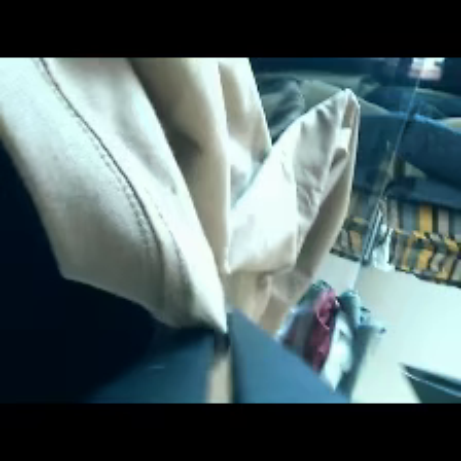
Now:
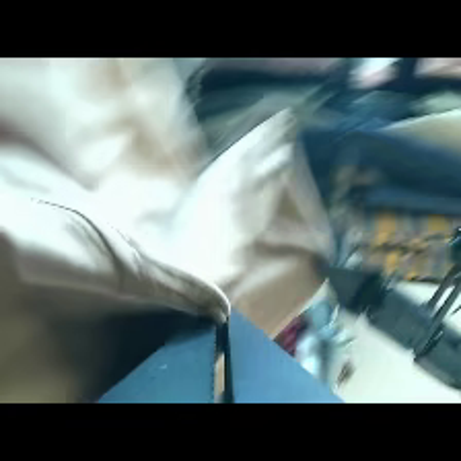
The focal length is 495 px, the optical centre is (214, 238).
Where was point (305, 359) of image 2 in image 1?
[336, 342]
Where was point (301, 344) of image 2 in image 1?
[333, 327]
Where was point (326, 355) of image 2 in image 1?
[358, 341]
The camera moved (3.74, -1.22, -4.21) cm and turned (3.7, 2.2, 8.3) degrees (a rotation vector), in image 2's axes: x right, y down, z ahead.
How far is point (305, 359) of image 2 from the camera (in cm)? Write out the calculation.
In image 1: (336, 342)
Lens distortion: small
Without the rotation = (336, 342) rotated by (-3.7, -2.2, -8.3) degrees = (334, 357)
Disparity in x = 334 - 305 = 29 px
Pixels from centre = 334 - 214 = 120 px
Depth = (focal length × move right - pixels from centre × move ahead) / disparity = (495 × 3.74 - 120 × (-4.21)) / 29 = (1851.3 - (-505.2)) / 29 = 2356.5 / 29 = 81.3 cm
